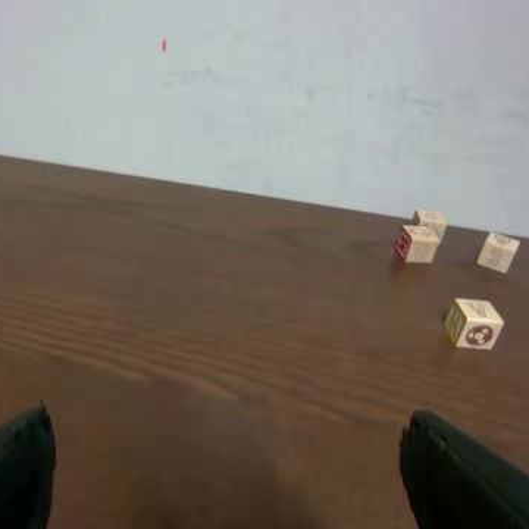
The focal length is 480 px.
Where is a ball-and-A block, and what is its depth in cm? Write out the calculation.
Position in the image: (472, 322)
Edges: (472, 346), (476, 300)
Size in pixels = sqrt((476 - 472)^2 + (346 - 300)^2) = 46 px
True size ≈ 3.8 cm
Distance from the camera = focal length * true size / size in pixels = 480 * 3.8 / 46 = 39.7 cm
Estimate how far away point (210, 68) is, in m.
0.54
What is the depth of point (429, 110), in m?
0.53
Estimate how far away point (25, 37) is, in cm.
56.3
